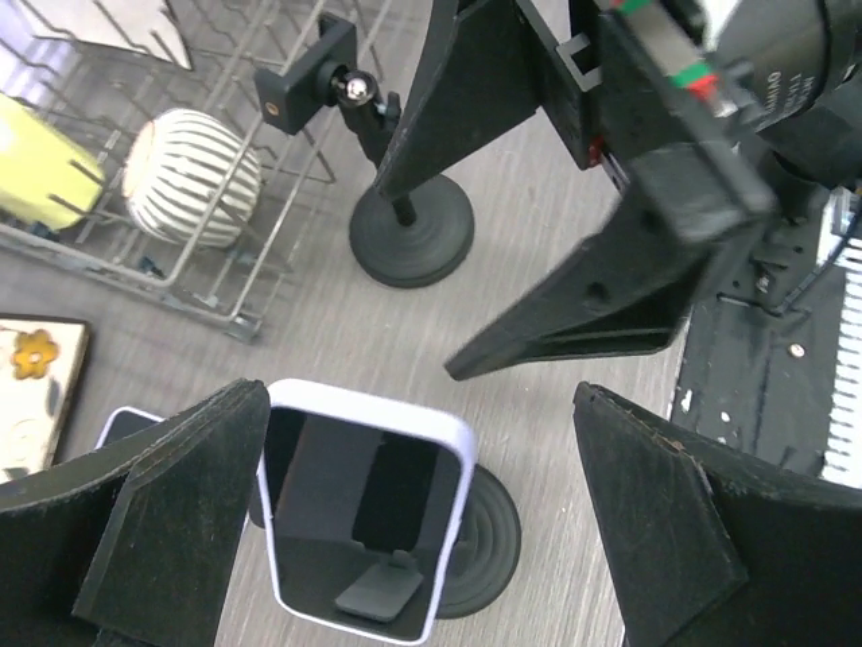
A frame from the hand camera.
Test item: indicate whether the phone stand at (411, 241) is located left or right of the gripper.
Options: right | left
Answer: left
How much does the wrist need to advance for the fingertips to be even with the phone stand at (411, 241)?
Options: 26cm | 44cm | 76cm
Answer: 26cm
